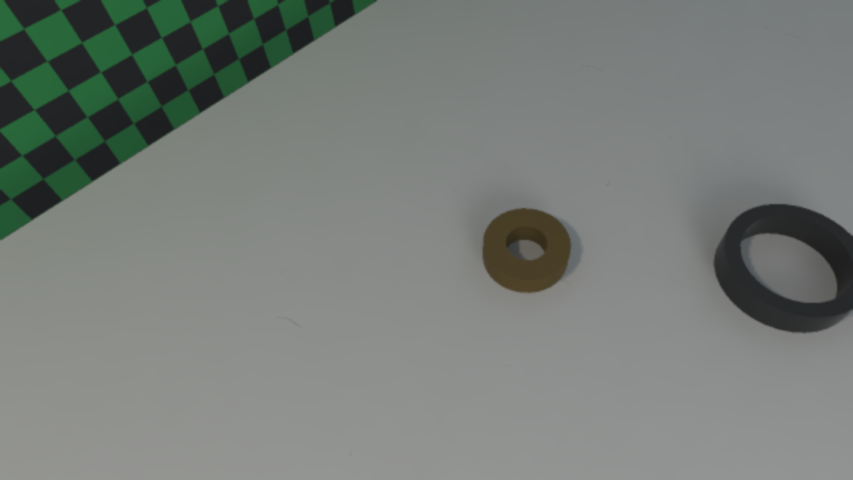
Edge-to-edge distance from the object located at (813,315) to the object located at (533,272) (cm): 11.1
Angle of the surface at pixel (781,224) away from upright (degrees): 0
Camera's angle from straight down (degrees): 35
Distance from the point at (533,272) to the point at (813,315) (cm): 19.1
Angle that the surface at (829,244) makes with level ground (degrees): 90
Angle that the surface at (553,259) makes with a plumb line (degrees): 90
